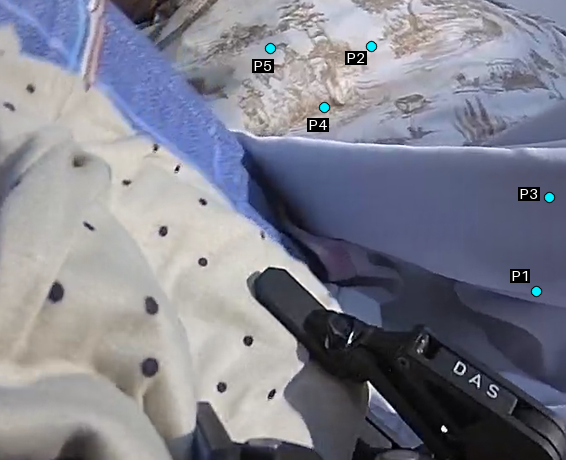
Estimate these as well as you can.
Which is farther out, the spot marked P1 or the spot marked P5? The spot marked P5
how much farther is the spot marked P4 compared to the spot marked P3 Roughly 18.0 inches
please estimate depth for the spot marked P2 Roughly 35.1 inches
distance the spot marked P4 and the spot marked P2 Roughly 4.9 inches
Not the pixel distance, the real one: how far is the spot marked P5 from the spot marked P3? Roughly 22.0 inches
